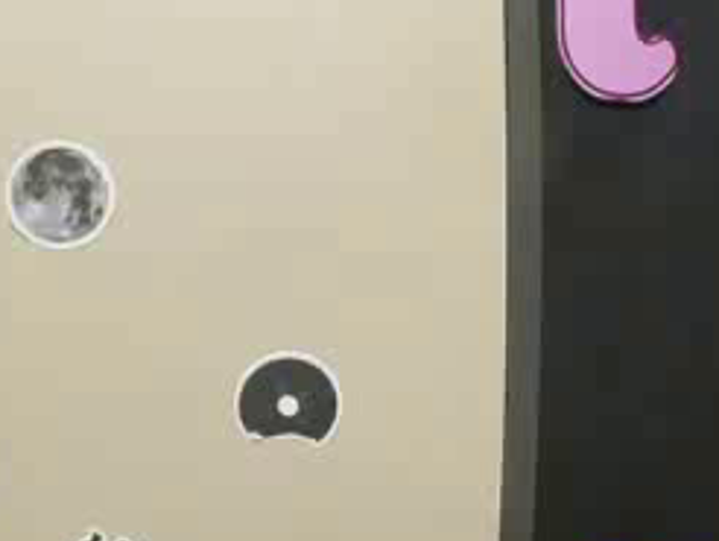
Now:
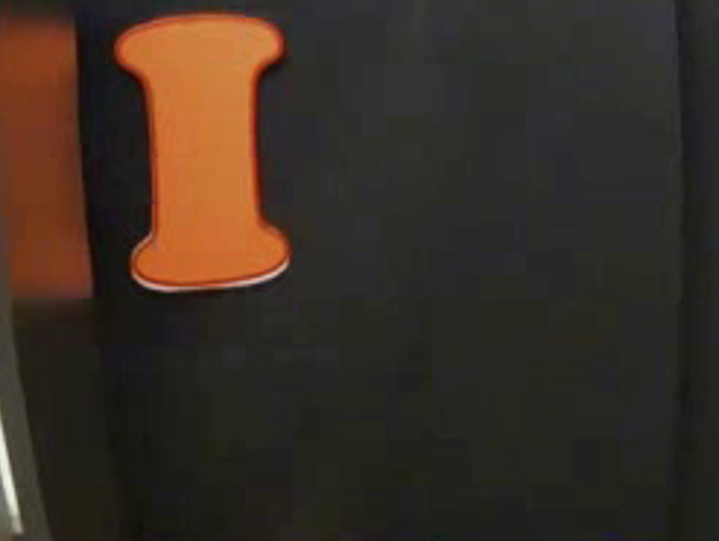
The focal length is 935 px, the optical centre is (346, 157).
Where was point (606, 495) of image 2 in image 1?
out of view
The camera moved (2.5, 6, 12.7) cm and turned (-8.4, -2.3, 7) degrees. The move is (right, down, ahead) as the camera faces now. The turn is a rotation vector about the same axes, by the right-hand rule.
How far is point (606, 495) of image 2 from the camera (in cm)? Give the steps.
Match in image 1: out of view, so can't triangulate
Estimated depth ≈ 84.8 cm
